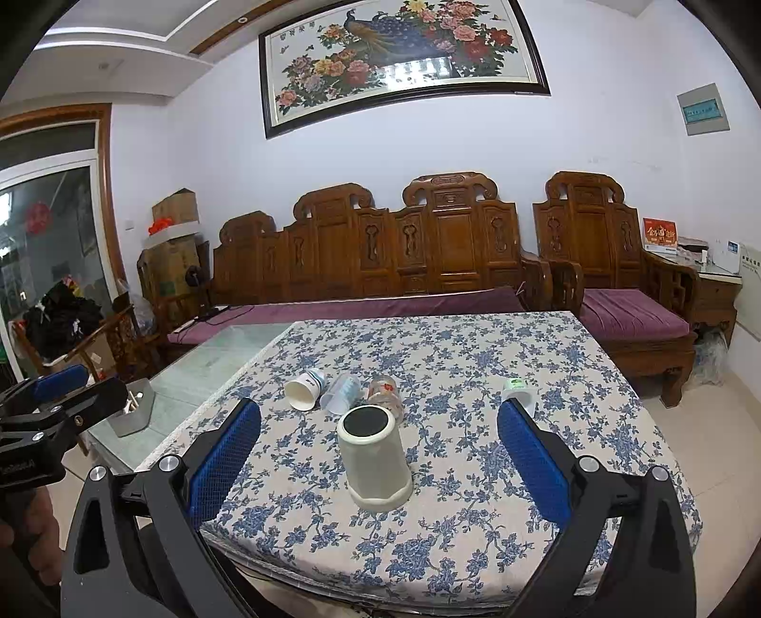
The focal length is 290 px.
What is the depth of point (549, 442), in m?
0.079
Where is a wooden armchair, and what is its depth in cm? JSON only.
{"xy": [630, 297], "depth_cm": 104.6}
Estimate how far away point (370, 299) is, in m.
1.619
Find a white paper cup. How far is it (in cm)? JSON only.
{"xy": [302, 391], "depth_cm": 56.7}
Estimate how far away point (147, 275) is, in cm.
168.2
